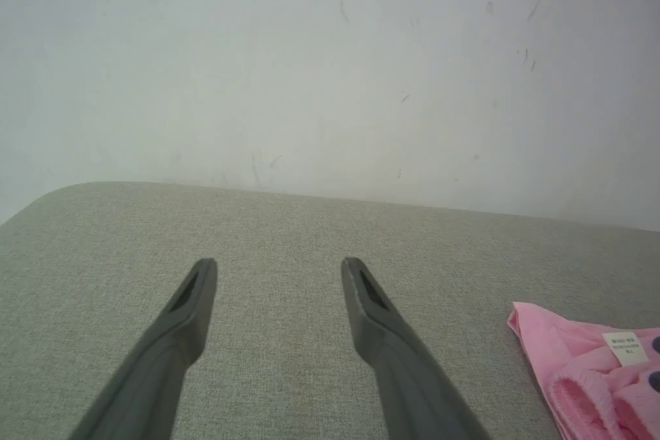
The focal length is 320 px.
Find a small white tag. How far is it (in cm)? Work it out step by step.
Location: (622, 341)
Endpoints: (618, 332), (634, 364)
Size in pixels = √((634 - 618)² + (364 - 332)²) = 36 px
Real size ≈ 2.4 cm
Distance = focal length · real size / size in pixels = 320 · 2.4 / 36 = 21.3 cm
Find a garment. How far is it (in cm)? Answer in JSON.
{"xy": [625, 422], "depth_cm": 17.8}
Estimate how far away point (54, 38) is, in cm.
47.9
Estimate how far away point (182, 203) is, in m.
0.417
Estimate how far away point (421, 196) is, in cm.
61.0
